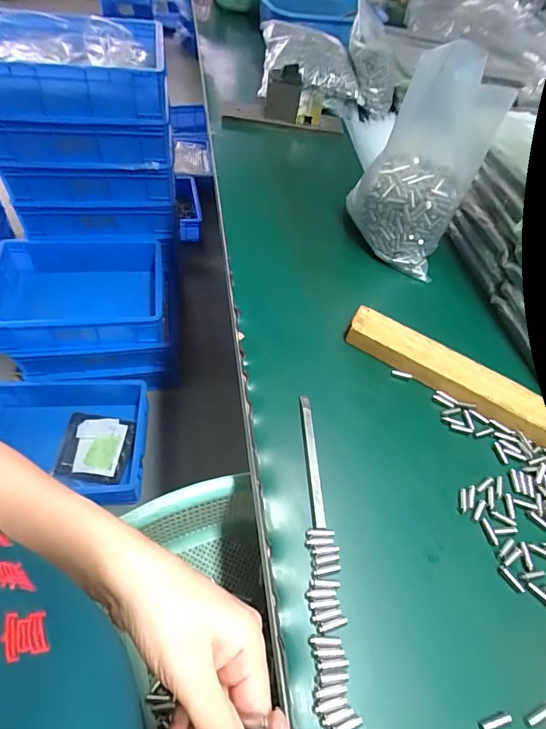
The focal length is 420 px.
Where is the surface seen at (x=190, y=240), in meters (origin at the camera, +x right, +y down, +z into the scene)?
(-0.315, -0.474, 1.619)

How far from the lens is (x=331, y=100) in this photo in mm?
753

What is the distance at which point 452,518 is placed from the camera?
35.5cm

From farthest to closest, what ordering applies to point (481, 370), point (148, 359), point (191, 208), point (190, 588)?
point (191, 208) → point (148, 359) → point (481, 370) → point (190, 588)

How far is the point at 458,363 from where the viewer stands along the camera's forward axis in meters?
0.426

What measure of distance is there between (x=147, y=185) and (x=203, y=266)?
19.17 inches

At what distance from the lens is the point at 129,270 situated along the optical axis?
1.220 meters

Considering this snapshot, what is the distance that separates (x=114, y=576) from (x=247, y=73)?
915 millimetres

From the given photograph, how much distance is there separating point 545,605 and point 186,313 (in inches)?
51.02

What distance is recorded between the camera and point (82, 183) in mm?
1034

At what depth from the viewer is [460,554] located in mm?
336

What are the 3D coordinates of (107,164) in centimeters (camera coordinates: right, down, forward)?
(-39.4, -47.4, 100.5)

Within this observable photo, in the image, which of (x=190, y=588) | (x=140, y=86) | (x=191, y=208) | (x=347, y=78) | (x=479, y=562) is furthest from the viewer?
(x=191, y=208)

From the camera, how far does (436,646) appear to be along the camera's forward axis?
298 millimetres

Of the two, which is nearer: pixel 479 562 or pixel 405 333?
pixel 479 562

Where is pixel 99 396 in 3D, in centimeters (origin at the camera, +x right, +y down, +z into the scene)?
(-47.7, 8.7, 116.2)

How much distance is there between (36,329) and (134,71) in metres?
0.589

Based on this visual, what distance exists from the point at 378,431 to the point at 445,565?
12.7 cm

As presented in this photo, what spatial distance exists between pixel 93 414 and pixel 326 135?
36.03 inches

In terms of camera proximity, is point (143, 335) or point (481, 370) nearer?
point (481, 370)

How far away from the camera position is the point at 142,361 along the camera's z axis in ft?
3.723

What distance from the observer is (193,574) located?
245 mm

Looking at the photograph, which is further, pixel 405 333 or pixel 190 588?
pixel 405 333
